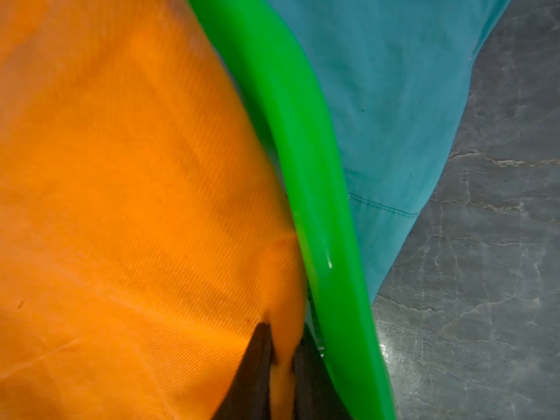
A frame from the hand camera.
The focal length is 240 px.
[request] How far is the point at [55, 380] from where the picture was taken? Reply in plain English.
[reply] 13.1 cm.
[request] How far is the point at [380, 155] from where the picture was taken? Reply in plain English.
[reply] 13.7 cm.
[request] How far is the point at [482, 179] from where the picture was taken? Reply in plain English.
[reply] 14.8 cm.
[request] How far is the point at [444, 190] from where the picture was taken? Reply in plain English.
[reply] 15.5 cm.
